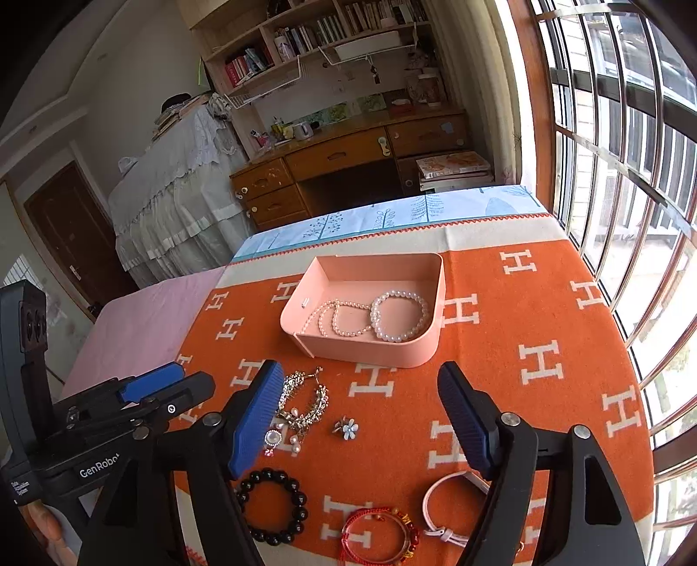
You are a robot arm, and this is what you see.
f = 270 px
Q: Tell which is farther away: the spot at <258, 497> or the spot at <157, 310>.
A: the spot at <157, 310>
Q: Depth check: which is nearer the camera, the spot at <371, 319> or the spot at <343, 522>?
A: the spot at <343, 522>
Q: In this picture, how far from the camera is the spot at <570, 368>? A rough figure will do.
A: 20 cm
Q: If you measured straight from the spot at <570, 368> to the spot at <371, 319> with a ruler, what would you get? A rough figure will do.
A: 23 cm
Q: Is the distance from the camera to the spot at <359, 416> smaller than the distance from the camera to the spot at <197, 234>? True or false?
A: true
